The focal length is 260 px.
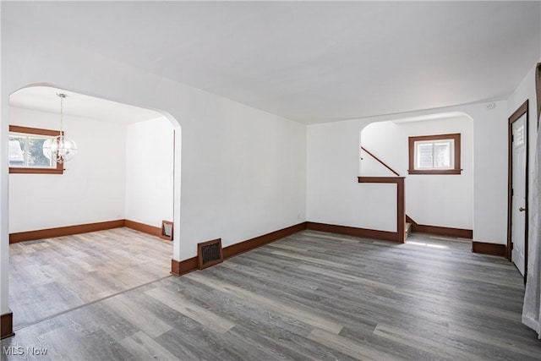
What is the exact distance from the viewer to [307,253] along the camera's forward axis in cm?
436

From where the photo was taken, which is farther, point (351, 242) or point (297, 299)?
point (351, 242)

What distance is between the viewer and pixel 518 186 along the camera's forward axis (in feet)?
11.9

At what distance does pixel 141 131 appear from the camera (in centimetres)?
612

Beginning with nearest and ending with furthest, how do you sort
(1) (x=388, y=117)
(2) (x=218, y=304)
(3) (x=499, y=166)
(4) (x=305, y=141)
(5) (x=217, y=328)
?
1. (5) (x=217, y=328)
2. (2) (x=218, y=304)
3. (3) (x=499, y=166)
4. (1) (x=388, y=117)
5. (4) (x=305, y=141)

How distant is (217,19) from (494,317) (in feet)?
11.5

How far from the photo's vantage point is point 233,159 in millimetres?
4199

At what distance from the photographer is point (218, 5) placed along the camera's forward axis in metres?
1.80

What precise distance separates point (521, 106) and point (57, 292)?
19.6 feet

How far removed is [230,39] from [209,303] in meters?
2.52

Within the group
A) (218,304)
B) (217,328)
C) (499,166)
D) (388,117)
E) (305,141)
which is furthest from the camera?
(305,141)

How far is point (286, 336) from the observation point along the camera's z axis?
2113mm

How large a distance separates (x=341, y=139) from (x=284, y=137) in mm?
1308

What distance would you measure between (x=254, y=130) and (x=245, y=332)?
3281mm

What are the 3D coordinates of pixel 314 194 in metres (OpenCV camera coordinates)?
(1.05, 0.34, 6.15)

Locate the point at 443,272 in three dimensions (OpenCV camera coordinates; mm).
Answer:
(2324, 1239, 3506)

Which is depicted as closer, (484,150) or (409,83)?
(409,83)

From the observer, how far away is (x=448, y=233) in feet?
18.9

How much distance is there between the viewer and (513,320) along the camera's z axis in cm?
233

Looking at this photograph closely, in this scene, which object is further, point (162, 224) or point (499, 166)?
point (162, 224)

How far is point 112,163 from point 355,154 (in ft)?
18.6

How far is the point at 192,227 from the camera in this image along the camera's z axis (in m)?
3.54

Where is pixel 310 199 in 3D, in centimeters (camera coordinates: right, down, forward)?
(96, 46, 623)
